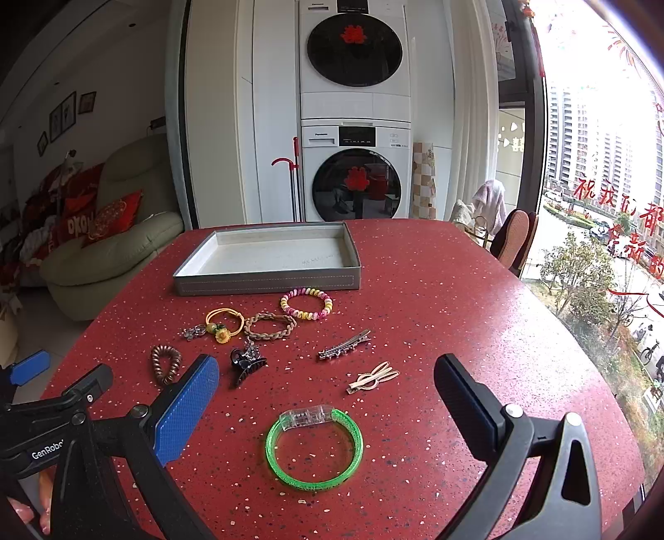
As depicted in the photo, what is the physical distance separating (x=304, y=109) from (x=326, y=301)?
122.5cm

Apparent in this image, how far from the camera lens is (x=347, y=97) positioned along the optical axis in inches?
42.36

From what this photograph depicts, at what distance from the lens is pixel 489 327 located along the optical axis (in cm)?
28.4

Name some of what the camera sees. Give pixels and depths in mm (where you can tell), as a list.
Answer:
- beige clip [372, 378]: 232 mm
- green bangle [314, 449]
- yellow flower hair tie [224, 324]
- chair [515, 241]: 720 mm
- beaded bracelet [306, 304]
- brown spiral hair tie [166, 362]

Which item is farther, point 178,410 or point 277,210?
point 277,210

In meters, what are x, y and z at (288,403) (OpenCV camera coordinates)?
(-0.033, 0.110, 0.214)

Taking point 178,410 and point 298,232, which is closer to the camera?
point 178,410

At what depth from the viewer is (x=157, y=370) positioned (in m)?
0.224

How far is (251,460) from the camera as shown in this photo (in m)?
0.163

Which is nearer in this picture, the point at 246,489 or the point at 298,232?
the point at 246,489

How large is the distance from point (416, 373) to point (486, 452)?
0.624 ft

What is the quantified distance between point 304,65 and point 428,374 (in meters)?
1.470

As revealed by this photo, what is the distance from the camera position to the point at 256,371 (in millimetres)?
246

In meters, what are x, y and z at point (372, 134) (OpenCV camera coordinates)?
(0.251, -0.795, 1.180)

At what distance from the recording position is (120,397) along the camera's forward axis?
195 mm

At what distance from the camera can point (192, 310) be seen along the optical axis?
33.8cm

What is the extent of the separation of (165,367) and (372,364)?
23.2 cm

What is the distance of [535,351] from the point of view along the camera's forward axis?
9.25 inches
